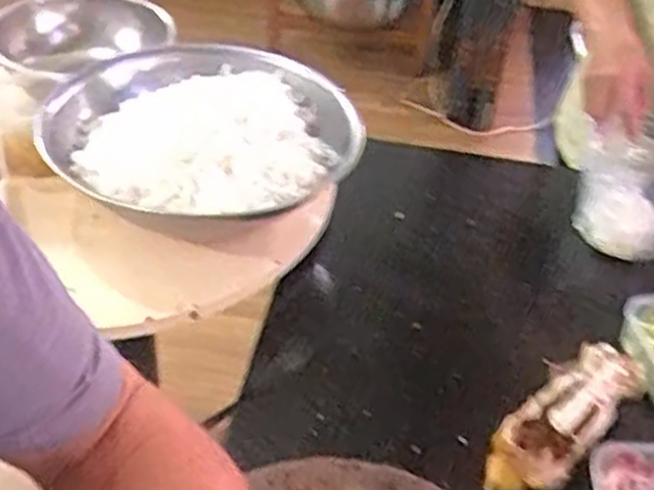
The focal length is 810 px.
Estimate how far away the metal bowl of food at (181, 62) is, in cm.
98.2
